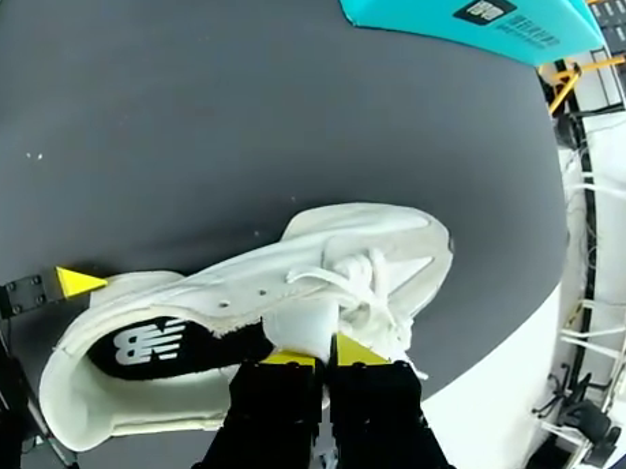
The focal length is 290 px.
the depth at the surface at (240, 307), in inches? 4.5 inches.
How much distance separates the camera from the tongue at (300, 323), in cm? 11.8 centimetres.
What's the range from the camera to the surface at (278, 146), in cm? 21.0 centimetres.
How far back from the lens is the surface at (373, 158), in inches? 9.3 inches.
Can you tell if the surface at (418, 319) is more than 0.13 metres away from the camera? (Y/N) Y.
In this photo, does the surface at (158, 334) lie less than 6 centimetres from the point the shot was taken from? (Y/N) N.
